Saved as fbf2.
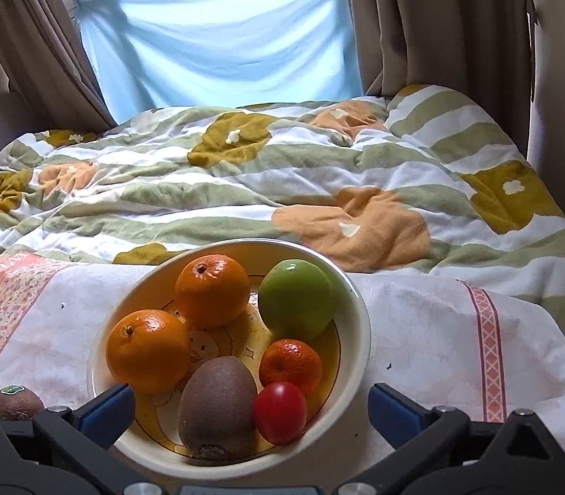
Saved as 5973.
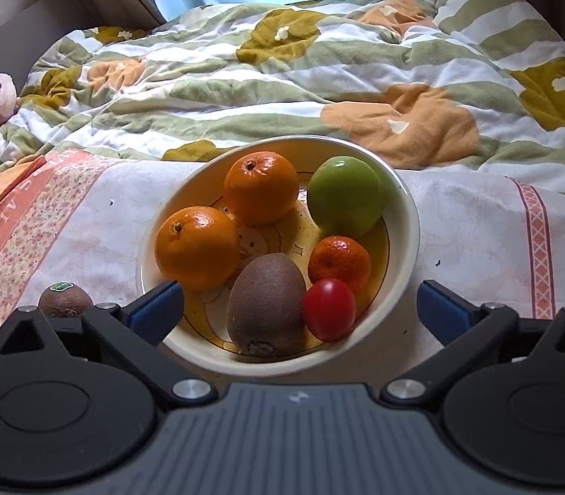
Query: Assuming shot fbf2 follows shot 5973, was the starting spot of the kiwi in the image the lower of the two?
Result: no
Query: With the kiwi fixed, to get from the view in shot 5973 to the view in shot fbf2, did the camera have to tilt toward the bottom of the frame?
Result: no
